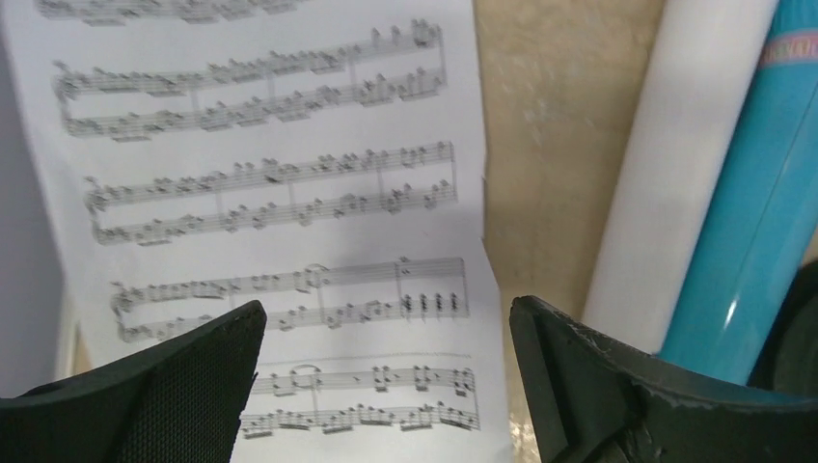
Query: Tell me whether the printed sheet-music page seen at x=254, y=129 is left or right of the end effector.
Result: left
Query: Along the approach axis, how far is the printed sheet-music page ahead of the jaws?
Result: 9.1 cm
